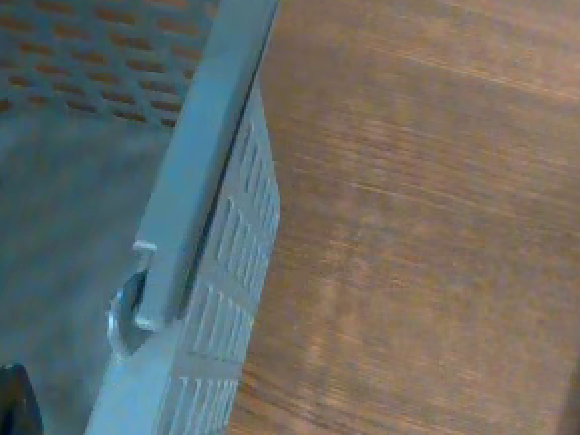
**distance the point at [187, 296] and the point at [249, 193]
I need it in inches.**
Best guess: 5.2 inches.

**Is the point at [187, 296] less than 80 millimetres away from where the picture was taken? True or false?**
False

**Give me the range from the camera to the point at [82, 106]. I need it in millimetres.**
The camera is 473 millimetres from the point at [82, 106].

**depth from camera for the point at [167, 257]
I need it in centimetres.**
Approximately 17.3 centimetres.

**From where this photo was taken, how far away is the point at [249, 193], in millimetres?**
304 millimetres.

